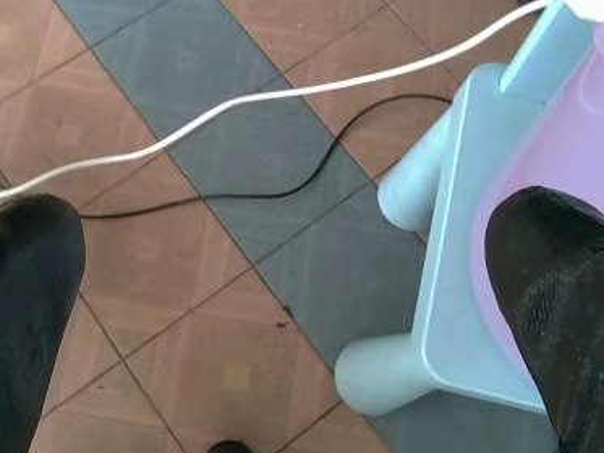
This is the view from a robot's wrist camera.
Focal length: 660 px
How far is the point at (300, 75) to the point at (348, 266), in inches?
=> 10.3 in
Next: the point at (447, 201) or the point at (238, 212), which is closer to the camera?
=> The point at (447, 201)
Does the point at (561, 25) lie beyond 23 in of the camera? Answer yes or no.
=> No
Is the point at (533, 94) nearer the camera than the point at (300, 75), or is it the reverse?
=> The point at (533, 94)
what depth is the point at (348, 266) at
Use inches.
=> 32.3 in
